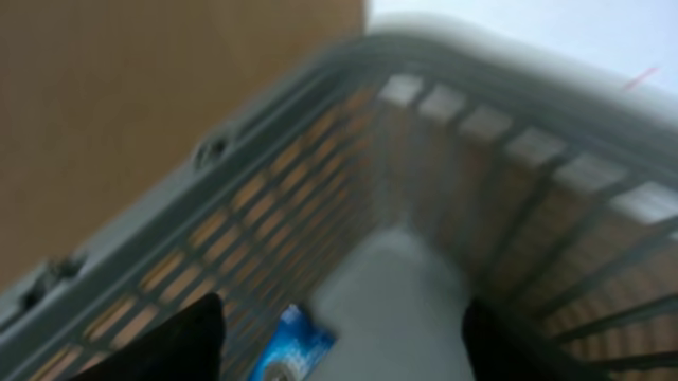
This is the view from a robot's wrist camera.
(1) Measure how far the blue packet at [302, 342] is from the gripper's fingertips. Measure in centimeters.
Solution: about 26.9 centimeters
